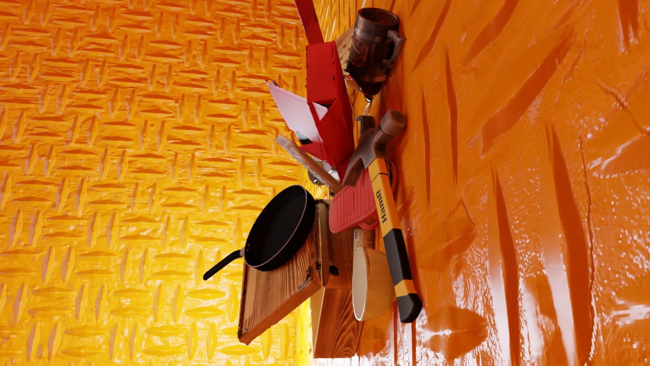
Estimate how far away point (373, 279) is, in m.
0.793
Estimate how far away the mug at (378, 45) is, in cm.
90.6
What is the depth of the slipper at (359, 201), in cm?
94.7
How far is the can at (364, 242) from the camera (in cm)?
100.1
